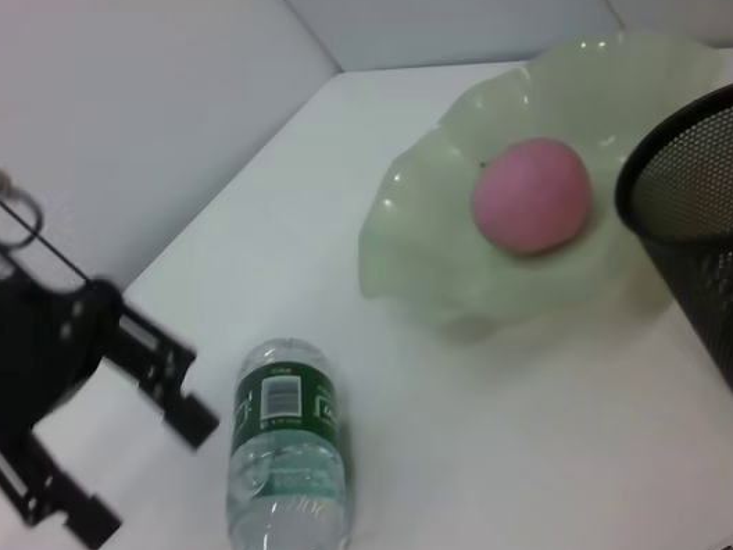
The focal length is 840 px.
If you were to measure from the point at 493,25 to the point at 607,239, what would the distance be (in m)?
0.286

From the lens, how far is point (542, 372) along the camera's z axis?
0.423m

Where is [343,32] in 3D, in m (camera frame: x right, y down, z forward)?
(-0.024, -0.249, 0.860)

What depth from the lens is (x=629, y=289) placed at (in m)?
0.428

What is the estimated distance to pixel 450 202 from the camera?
0.543 m

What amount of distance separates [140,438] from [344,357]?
18.9cm

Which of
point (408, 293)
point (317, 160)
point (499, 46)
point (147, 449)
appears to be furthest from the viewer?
point (317, 160)

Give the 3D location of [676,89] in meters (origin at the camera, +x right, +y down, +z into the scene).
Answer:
(0.166, -0.100, 0.456)

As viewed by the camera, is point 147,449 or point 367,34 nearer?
point 147,449

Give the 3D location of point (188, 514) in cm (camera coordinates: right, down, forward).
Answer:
(-11.0, 14.8, 52.2)

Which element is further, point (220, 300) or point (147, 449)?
point (220, 300)

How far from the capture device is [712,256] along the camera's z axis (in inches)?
10.69

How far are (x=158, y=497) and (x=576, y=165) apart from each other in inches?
13.28

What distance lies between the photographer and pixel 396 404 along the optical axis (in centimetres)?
47.4

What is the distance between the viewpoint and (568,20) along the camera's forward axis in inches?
24.02

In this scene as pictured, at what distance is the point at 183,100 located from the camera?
2.882ft

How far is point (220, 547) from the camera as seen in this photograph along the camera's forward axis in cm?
48.1

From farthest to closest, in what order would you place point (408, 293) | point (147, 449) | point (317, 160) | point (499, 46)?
point (317, 160), point (499, 46), point (147, 449), point (408, 293)

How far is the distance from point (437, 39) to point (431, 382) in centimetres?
39.0

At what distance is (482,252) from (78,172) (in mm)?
506

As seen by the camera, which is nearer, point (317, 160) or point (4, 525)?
point (4, 525)

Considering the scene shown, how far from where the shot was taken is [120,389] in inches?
27.71

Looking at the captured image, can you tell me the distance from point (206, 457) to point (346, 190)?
0.262m
